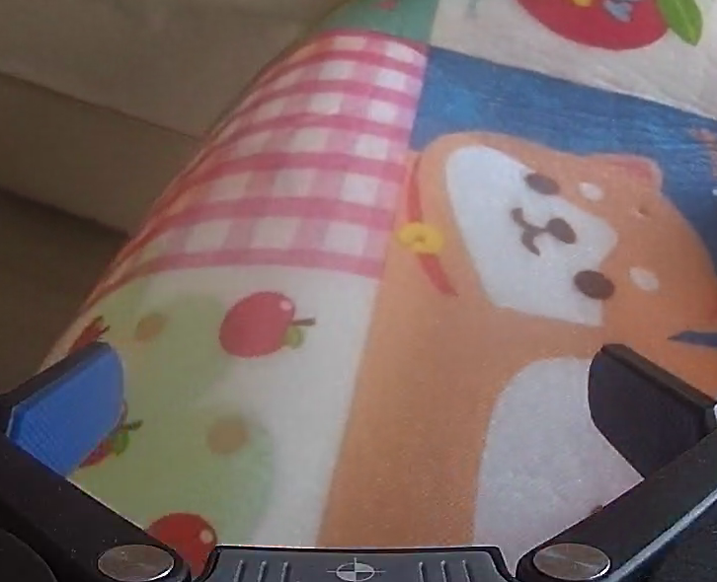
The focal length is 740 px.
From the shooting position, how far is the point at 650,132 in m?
0.378

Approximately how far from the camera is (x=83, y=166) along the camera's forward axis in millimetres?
871

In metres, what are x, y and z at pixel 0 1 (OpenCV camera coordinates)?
(-0.418, -0.322, 0.736)

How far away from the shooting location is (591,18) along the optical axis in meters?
0.413

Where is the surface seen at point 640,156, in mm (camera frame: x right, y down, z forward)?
(146, -66, 358)

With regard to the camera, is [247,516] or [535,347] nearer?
[247,516]

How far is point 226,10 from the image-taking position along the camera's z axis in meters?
0.672

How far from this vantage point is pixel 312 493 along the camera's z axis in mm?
204

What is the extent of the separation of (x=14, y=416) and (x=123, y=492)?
0.120m

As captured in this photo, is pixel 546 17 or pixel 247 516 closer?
pixel 247 516

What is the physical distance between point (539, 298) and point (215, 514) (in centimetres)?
14.3

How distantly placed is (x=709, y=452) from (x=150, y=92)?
76.0 centimetres

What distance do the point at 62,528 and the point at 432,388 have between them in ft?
0.574

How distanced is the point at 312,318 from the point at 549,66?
238 mm

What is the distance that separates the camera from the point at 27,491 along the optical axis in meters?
0.076

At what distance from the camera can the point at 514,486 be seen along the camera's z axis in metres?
0.212

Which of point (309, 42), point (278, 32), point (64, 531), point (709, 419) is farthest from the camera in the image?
point (278, 32)

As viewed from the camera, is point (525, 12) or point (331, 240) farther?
point (525, 12)

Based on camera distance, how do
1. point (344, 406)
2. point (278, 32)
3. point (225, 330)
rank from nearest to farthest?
point (344, 406), point (225, 330), point (278, 32)

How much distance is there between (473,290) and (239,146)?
139 mm

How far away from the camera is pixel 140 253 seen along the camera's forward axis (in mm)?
314

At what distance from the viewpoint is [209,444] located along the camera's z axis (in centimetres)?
21.8

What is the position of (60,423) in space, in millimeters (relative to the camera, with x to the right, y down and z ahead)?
(-49, 23, 115)
